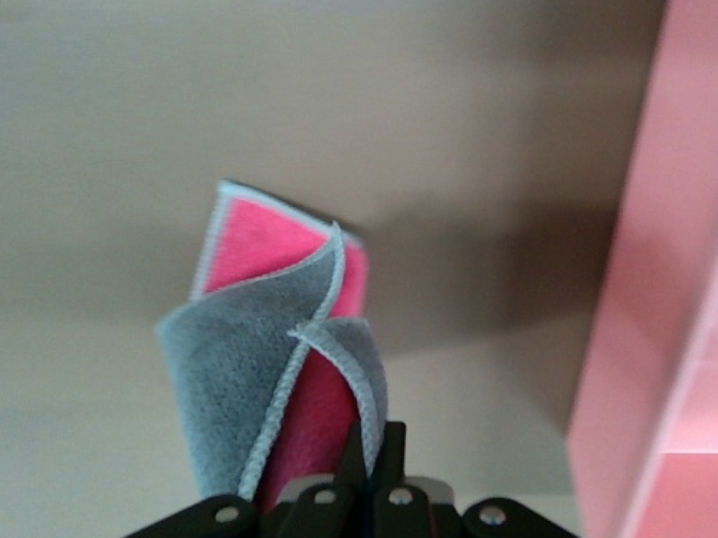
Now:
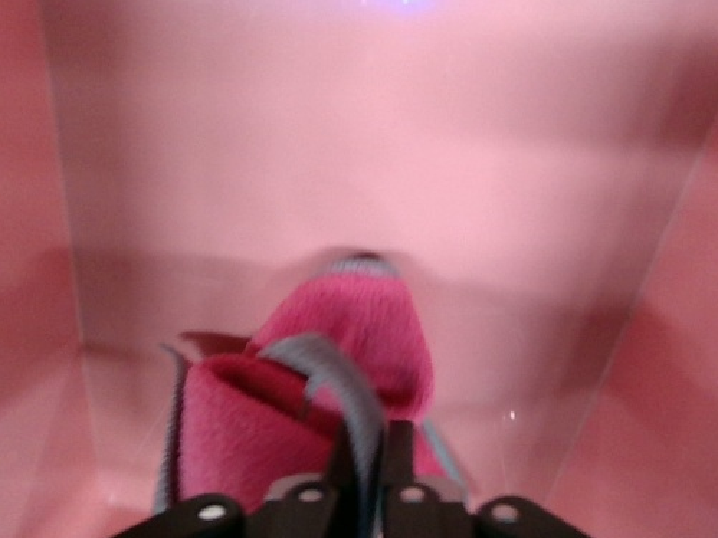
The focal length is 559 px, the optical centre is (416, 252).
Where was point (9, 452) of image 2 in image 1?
[602, 393]
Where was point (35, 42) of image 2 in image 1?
[649, 89]
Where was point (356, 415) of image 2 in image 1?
moved
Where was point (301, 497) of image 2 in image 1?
on the gripper
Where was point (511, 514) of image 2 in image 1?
on the gripper
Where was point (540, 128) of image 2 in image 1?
out of view
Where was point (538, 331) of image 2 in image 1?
out of view
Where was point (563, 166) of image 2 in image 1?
out of view
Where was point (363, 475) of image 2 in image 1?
on the gripper
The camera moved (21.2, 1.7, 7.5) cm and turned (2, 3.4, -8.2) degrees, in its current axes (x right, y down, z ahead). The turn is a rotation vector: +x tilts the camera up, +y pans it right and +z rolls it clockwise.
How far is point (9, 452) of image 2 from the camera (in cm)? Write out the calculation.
In image 1: (602, 393)
Lens distortion: small
Corrected for the turn = (602, 393) rotated by (-2, -3.4, 8.2) degrees = (545, 434)
Shift in x = 545 - 9 = 536 px
Pixels from centre = 545 - 416 = 129 px
Depth = (focal length · move right - pixels from centre · move ahead) / shift = (559 · 21.2 - 129 · 7.5) / 536 = (11850.8 - 967.5) / 536 = 10883.3 / 536 = 20.3 cm
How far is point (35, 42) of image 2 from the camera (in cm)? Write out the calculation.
In image 1: (649, 89)
Lens distortion: small
Corrected for the turn = (649, 89) rotated by (-2, -3.4, 8.2) degrees = (628, 145)
Shift in x = 628 - 35 = 593 px
Pixels from centre = 628 - 416 = 212 px
Depth = (focal length · move right - pixels from centre · move ahead) / shift = (559 · 21.2 - 212 · 7.5) / 593 = (11850.8 - 1590) / 593 = 10260.8 / 593 = 17.3 cm
